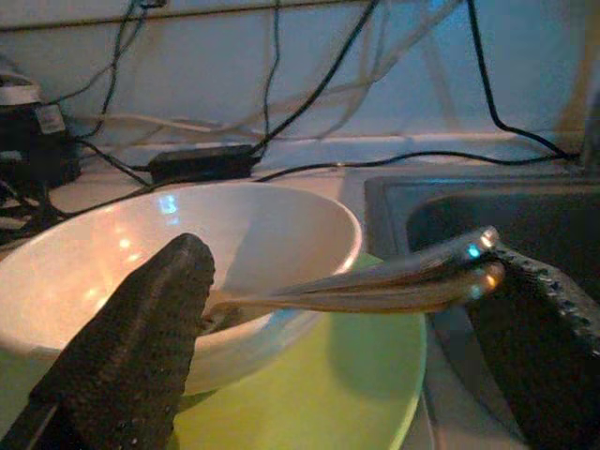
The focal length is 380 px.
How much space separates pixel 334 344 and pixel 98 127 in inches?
19.48

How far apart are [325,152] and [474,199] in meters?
0.19

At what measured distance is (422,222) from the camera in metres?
0.39

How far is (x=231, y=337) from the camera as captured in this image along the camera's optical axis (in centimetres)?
10.9

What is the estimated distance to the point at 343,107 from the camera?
0.48m

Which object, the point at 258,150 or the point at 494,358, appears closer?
the point at 494,358

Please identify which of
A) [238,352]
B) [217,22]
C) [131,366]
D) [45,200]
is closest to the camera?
[131,366]

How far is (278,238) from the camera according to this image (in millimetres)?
236

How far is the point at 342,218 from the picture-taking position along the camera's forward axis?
0.20 meters

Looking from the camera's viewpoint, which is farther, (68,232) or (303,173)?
(303,173)

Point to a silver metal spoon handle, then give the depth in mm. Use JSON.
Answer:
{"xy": [397, 291], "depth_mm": 82}

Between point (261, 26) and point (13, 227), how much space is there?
1.137ft

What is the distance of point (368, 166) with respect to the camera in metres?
0.49

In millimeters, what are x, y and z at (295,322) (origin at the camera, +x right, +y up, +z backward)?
(-3, -31, -119)

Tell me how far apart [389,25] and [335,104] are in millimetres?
108

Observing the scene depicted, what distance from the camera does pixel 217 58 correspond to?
1.542 ft

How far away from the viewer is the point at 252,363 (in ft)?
0.40

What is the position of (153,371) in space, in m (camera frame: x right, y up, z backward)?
(-0.026, -0.026, -0.066)
